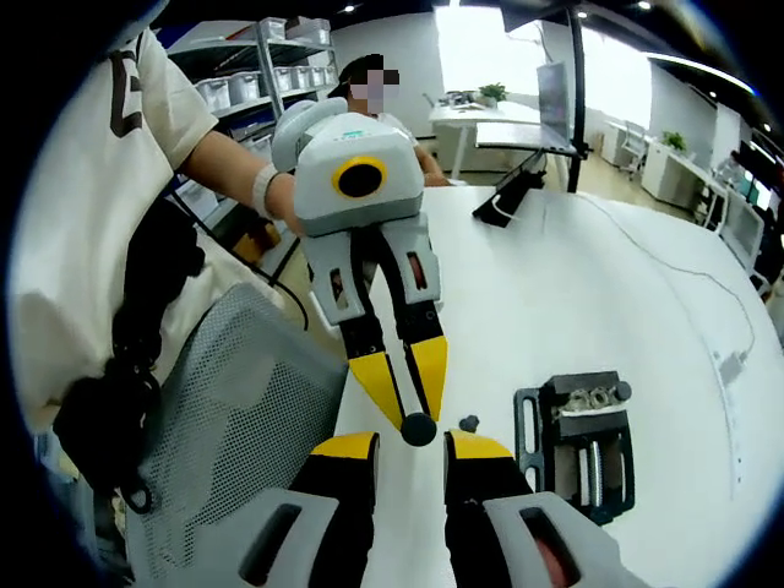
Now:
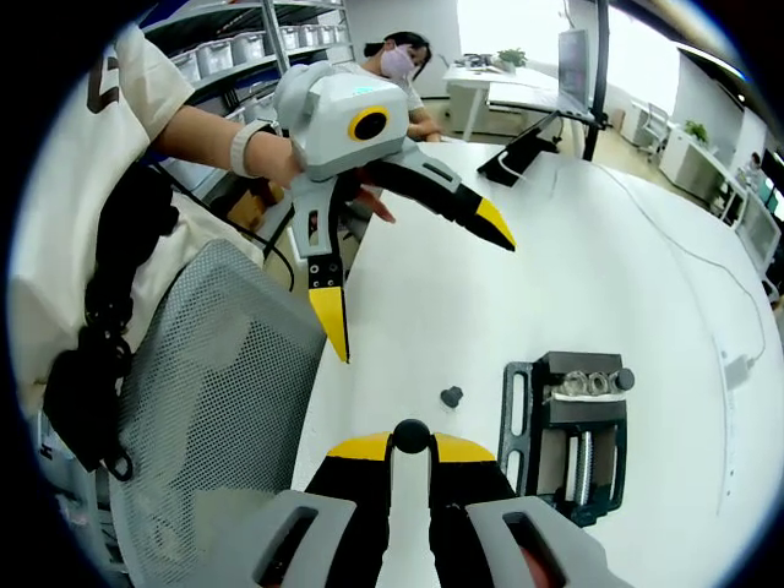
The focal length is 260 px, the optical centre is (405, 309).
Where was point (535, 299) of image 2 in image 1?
[536, 331]
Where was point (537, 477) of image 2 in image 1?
[553, 487]
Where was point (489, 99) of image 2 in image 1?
[477, 142]
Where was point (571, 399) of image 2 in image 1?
[577, 415]
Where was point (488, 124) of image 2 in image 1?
[474, 161]
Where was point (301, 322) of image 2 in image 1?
[322, 366]
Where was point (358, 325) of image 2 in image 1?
hidden
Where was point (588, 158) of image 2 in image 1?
[573, 189]
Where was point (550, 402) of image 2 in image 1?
[559, 419]
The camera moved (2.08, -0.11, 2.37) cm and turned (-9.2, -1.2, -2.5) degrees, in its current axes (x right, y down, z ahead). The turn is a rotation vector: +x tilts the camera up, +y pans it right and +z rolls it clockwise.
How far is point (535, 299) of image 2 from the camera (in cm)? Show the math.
In image 1: (536, 331)
Lens distortion: too large to triangulate
Depth by eye ~ 26.3 cm
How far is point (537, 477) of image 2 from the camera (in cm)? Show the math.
In image 1: (553, 487)
Lens distortion: too large to triangulate
Depth by eye ~ 15.3 cm
